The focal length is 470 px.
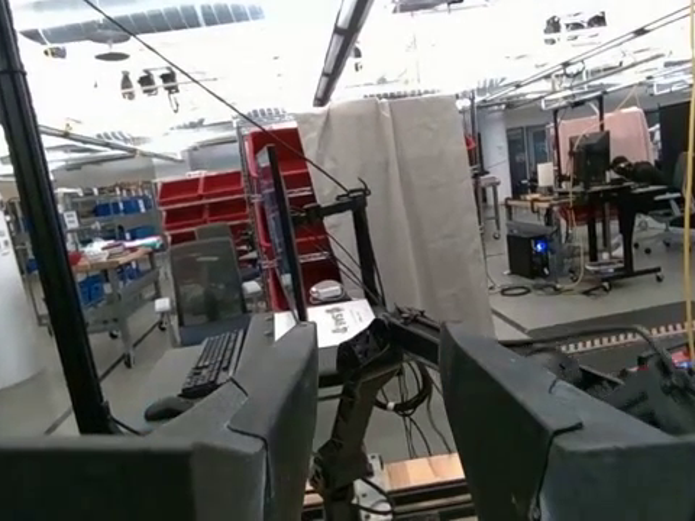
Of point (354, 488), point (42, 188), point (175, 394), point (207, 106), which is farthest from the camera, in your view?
point (207, 106)

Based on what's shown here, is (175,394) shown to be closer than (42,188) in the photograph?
No

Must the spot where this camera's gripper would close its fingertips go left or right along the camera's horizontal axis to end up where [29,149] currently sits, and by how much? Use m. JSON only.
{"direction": "left", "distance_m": 0.450}

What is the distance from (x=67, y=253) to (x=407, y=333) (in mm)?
510

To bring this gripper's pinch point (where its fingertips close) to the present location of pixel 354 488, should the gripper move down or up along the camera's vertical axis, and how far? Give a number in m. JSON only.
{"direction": "down", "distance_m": 0.378}

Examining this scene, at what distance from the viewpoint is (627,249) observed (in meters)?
4.899

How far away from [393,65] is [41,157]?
4.855m

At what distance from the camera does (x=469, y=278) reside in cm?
267.2

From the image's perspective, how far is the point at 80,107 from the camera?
187.85 inches

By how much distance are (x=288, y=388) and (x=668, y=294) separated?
5.167 meters

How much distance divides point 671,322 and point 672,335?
0.815 ft

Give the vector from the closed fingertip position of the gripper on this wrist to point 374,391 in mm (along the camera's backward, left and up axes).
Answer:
(-540, -30, -162)

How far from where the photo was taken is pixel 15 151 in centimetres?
63.0

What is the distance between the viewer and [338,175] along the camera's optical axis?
2426 millimetres

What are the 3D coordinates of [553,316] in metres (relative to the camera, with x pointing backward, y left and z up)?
(-4.226, -1.835, -0.500)

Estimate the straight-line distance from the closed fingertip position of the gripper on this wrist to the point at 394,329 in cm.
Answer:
44.1

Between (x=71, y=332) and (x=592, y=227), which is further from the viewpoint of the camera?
(x=592, y=227)

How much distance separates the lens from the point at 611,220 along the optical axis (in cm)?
511.8

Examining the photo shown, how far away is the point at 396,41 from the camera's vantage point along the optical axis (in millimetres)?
4945

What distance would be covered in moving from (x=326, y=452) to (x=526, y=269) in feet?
17.001

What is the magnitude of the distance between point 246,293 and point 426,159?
67.29 inches

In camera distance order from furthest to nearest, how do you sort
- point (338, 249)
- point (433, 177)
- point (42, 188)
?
1. point (433, 177)
2. point (338, 249)
3. point (42, 188)

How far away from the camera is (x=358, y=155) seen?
2.430 meters

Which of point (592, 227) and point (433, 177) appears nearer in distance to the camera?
point (433, 177)

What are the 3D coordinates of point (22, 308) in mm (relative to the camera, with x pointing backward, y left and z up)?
(-3915, 2817, -421)

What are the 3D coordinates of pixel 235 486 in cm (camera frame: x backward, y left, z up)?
(-4.9, 1.2, -2.4)

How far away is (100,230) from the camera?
5159mm
